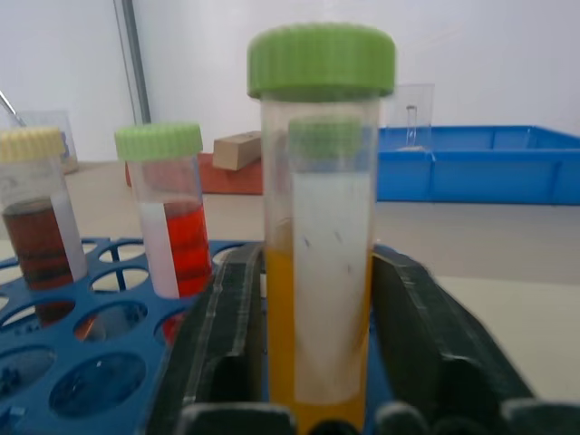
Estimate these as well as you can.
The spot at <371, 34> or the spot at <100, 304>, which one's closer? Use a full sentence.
For the spot at <100, 304> versus the spot at <371, 34>, closer to the camera is the spot at <371, 34>.
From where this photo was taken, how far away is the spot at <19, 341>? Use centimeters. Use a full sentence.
From where the picture was taken, the spot at <19, 341> is about 13.1 centimeters away.
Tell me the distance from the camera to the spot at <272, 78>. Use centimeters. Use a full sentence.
Looking through the camera, the spot at <272, 78> is about 6.9 centimeters away.
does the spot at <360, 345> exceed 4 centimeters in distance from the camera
Yes
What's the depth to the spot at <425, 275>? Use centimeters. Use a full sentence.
The spot at <425, 275> appears at a camera distance of 7.5 centimeters.
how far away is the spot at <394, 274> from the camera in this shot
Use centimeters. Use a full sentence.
As far as I can tell, the spot at <394, 274> is 7.8 centimeters from the camera.
